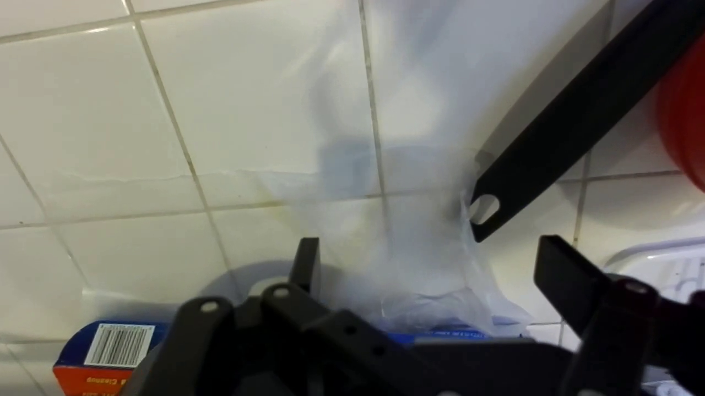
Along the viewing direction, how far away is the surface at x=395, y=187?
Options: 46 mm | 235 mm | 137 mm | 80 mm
235 mm
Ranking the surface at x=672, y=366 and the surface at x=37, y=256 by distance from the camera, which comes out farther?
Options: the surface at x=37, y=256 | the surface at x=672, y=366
the surface at x=37, y=256
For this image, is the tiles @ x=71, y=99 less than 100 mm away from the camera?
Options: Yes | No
No
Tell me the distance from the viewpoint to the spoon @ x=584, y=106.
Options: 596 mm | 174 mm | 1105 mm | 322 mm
174 mm
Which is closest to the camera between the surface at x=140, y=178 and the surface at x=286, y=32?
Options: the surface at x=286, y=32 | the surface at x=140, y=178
the surface at x=286, y=32
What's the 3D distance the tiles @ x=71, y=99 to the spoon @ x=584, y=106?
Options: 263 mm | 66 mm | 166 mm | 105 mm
263 mm
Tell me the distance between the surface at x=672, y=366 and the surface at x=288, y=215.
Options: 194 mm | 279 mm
194 mm
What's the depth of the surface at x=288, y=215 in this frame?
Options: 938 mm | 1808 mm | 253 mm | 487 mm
253 mm
